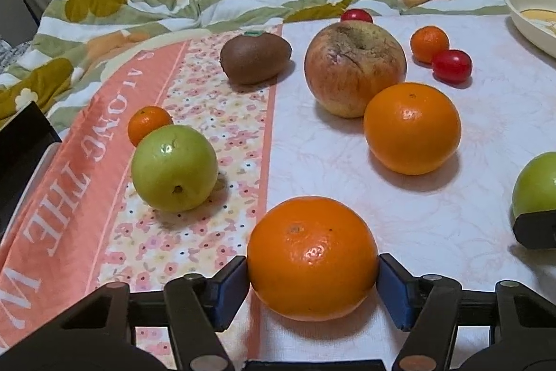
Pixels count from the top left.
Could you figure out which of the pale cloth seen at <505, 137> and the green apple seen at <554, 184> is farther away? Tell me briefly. The pale cloth.
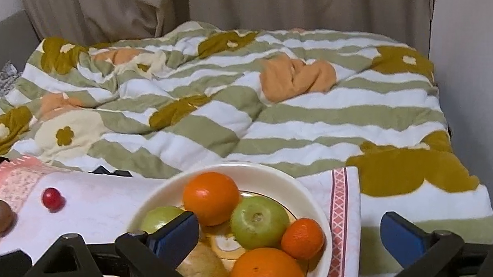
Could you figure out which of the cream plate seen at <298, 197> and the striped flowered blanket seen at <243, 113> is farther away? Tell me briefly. The striped flowered blanket.
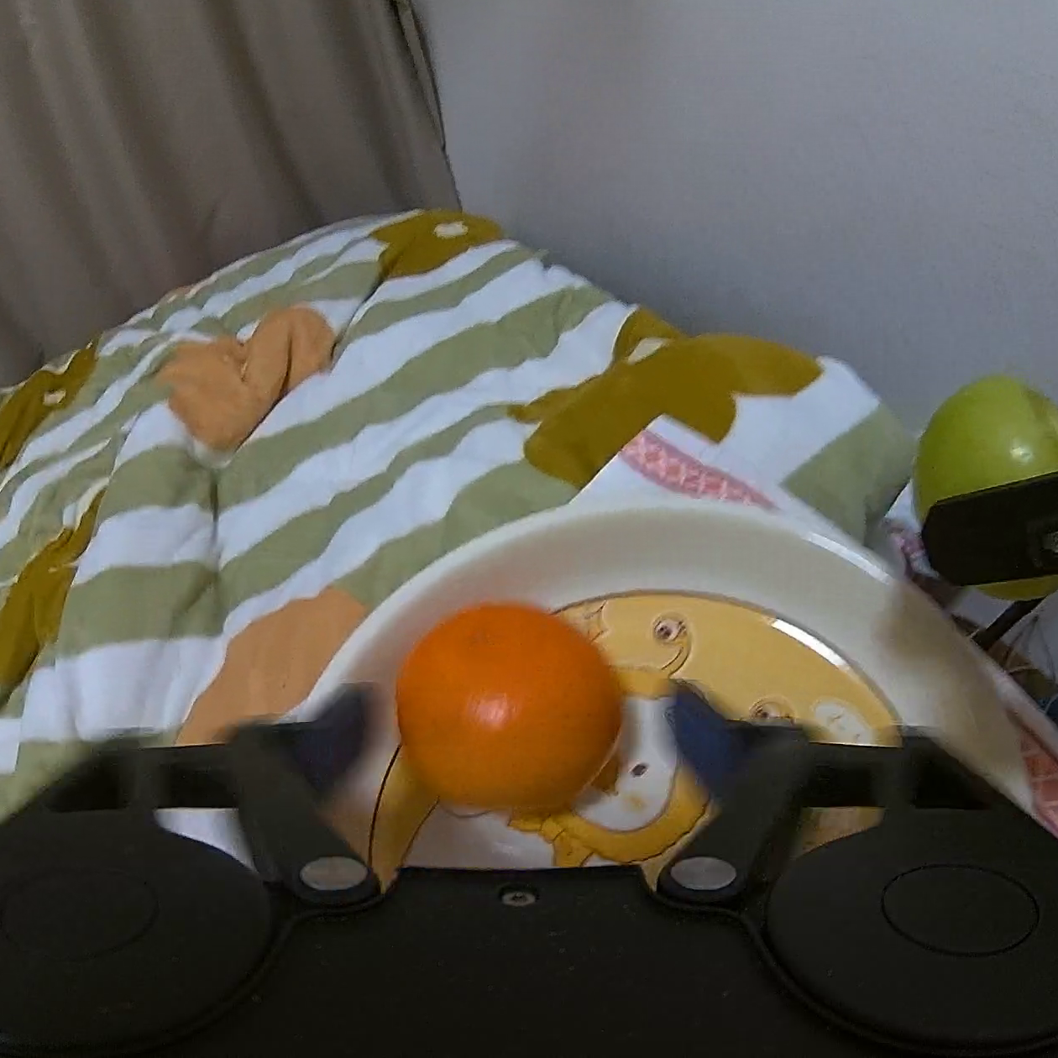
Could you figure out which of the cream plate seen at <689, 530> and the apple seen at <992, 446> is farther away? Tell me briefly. The cream plate.
